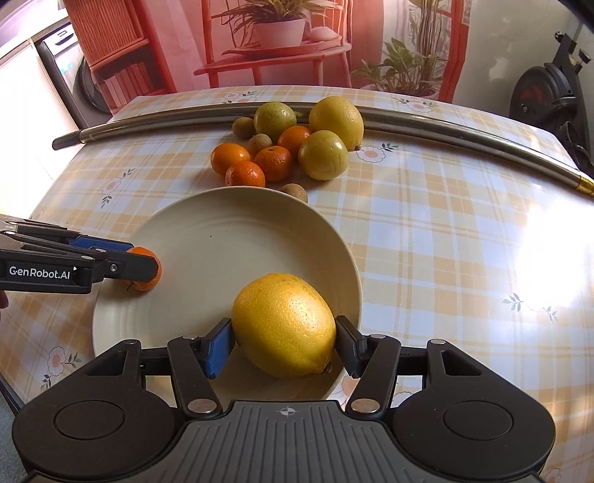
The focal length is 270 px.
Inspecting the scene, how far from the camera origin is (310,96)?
1.193 feet

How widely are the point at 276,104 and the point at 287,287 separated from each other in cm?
23.4

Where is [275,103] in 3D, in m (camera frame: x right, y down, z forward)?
(-0.010, -0.172, 0.272)

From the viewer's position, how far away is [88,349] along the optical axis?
0.188 meters

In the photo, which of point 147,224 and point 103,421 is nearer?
point 103,421

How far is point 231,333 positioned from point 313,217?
0.293 ft

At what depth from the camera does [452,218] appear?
218 millimetres

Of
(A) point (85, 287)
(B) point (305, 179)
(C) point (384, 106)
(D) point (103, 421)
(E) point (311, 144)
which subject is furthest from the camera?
(C) point (384, 106)

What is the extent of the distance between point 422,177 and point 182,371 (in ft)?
0.891

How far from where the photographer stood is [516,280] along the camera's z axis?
0.578ft

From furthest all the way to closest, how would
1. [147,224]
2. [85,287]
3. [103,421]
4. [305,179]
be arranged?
[305,179]
[147,224]
[85,287]
[103,421]

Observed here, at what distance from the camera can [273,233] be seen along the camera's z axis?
188 millimetres

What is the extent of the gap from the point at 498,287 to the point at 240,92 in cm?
45.1

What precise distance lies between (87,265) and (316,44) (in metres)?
0.808

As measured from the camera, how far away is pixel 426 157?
26.4 cm

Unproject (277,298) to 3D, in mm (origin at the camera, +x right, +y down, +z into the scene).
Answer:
(-3, 17, 120)

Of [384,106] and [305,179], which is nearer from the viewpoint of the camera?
[305,179]

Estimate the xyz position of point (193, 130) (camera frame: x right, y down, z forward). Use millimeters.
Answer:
(-126, -178, 342)

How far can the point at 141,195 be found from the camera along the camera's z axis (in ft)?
0.924

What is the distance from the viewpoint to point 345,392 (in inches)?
5.99

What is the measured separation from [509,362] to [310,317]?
16.7 centimetres

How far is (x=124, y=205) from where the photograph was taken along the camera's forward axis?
278 millimetres

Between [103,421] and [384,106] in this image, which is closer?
[103,421]
